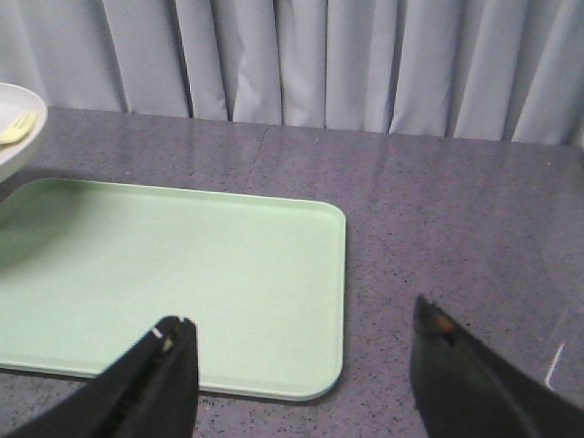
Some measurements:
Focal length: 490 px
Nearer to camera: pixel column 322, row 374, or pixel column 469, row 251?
pixel column 322, row 374

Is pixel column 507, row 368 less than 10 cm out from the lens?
yes

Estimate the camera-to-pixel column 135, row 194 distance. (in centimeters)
57.1

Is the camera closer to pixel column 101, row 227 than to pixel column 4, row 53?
yes

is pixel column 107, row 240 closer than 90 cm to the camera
yes

